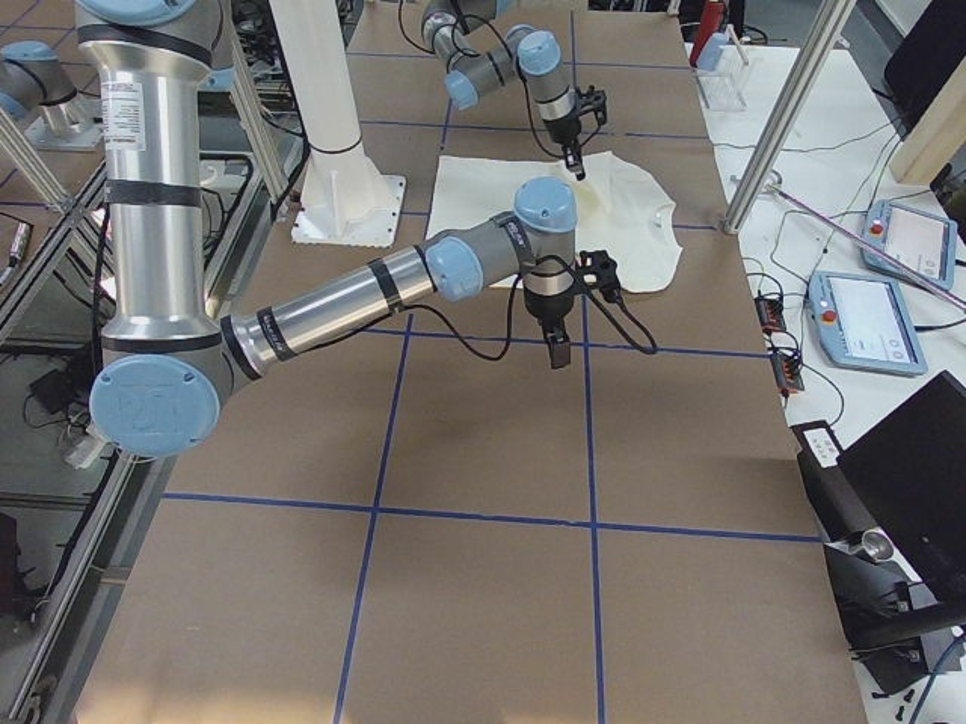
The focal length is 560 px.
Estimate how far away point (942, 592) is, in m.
0.881
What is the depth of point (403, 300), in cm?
78.3
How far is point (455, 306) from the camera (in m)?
1.300
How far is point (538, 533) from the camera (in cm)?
99.7
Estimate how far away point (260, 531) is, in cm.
99.9
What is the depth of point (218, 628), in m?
0.910
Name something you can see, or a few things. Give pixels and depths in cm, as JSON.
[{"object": "black laptop monitor", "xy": [909, 471], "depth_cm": 86.5}, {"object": "blue plastic cup", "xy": [710, 55], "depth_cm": 195.2}, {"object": "pink reach grabber stick", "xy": [942, 290], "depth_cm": 142.7}, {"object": "red cylindrical bottle", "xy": [711, 24], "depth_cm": 198.0}, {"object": "aluminium frame post", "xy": [821, 42], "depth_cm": 103.5}]
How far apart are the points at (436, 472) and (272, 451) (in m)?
0.326
